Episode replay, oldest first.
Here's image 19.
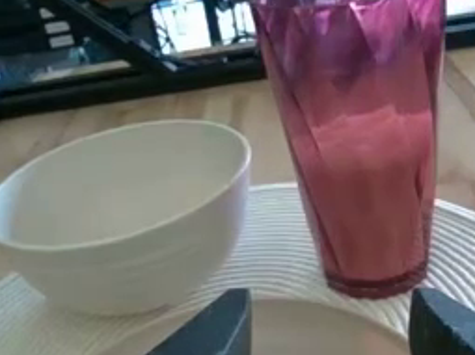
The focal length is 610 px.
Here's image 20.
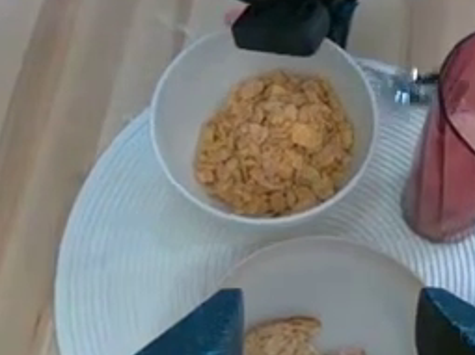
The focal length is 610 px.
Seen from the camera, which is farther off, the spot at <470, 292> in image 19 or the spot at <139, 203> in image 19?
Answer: the spot at <139, 203> in image 19
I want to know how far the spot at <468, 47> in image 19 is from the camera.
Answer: about 677 mm
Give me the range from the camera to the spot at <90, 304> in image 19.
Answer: about 312 mm
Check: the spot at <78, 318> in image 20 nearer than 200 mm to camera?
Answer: no
